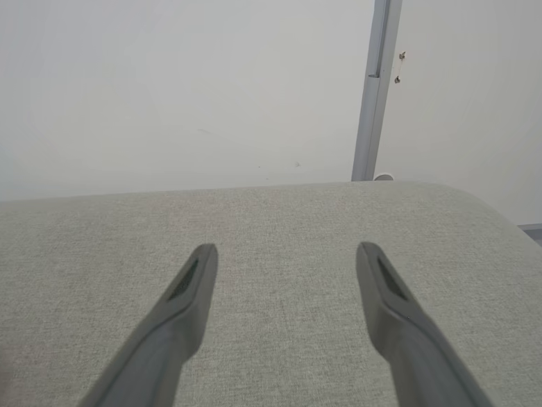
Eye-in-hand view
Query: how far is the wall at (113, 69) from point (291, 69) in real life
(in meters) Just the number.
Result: 0.253
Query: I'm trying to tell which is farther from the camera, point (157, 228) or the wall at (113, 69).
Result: wall at (113, 69)
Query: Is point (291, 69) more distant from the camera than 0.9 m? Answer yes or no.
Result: No.
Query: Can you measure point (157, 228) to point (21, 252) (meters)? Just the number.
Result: 0.115
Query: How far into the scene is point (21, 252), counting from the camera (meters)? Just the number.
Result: 0.306
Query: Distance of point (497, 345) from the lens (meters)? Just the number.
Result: 0.236
